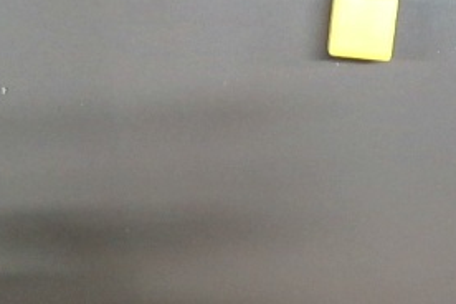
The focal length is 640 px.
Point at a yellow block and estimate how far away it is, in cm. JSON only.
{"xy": [362, 19], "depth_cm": 52.0}
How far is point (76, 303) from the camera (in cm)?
62.4
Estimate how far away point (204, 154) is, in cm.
58.5
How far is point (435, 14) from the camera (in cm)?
55.0
